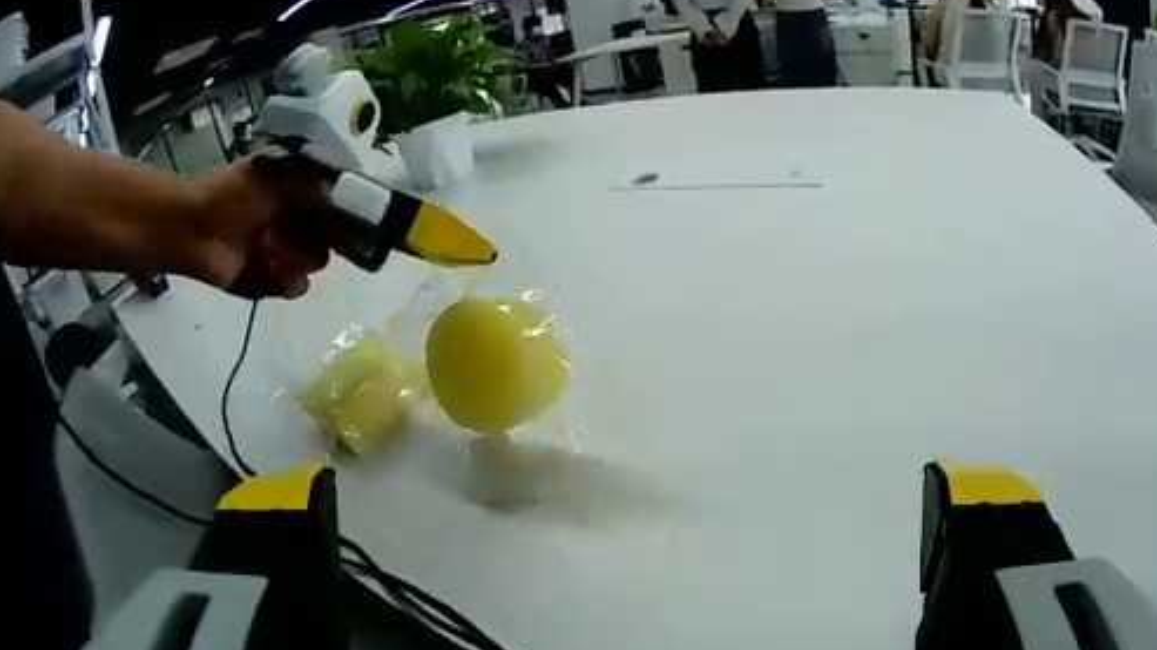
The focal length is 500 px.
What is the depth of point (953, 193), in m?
0.49
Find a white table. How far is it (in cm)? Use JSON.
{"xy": [862, 336], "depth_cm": 33.3}
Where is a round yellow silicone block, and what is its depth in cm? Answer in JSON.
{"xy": [496, 362], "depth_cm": 25.3}
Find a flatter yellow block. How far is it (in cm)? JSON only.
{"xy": [357, 393], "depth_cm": 32.8}
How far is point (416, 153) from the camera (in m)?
0.86
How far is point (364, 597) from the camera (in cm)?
20.7
